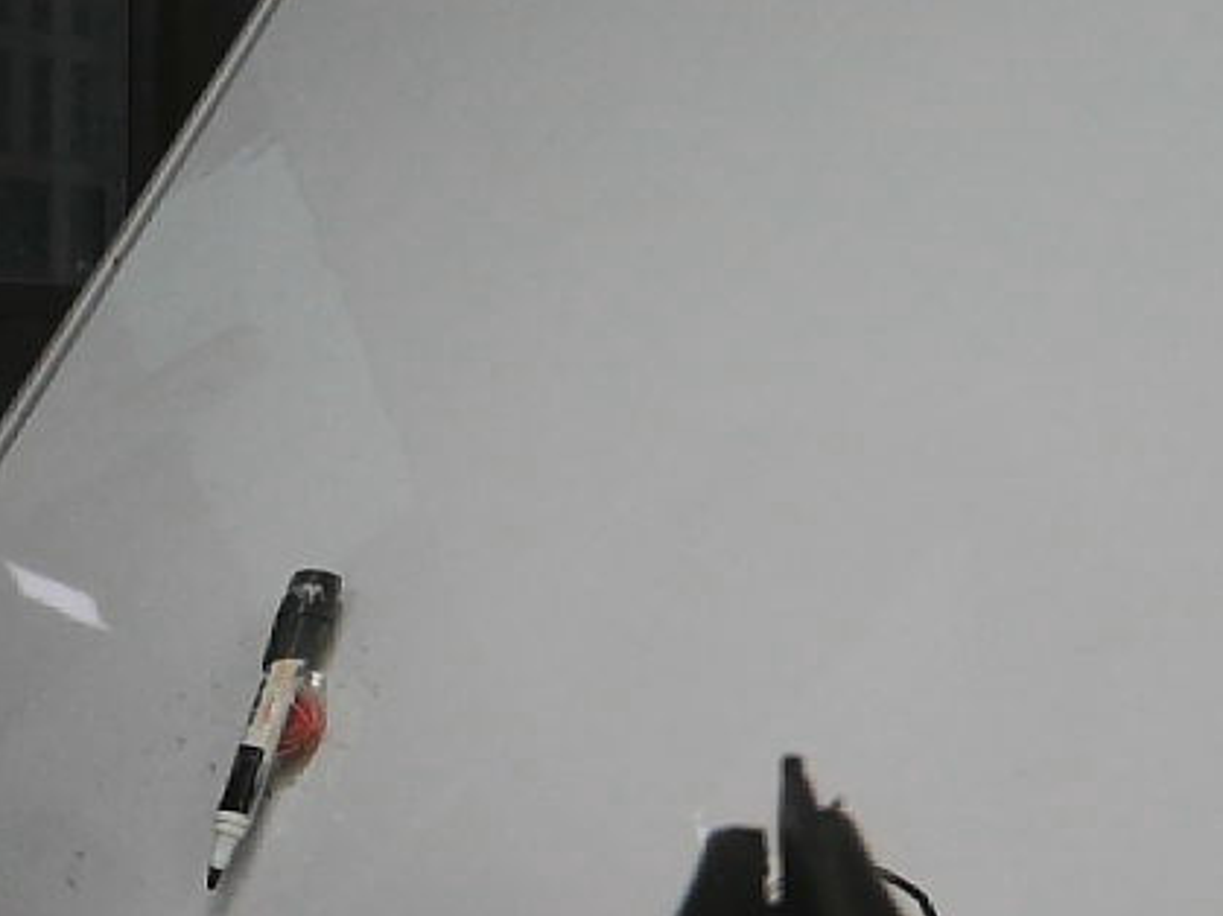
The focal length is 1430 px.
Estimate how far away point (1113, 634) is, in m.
0.466
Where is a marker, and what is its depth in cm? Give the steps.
Location: (307, 614)
Endpoints: (217, 884), (321, 572)
Size in the image = √((321 - 217)² + (884 - 572)²) = 329 px
Real size ≈ 13.8 cm
Distance = focal length × real size / size in the image = 1430 × 13.8 / 329 = 60.0 cm
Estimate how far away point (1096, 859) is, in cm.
43.8
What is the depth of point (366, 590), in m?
0.656
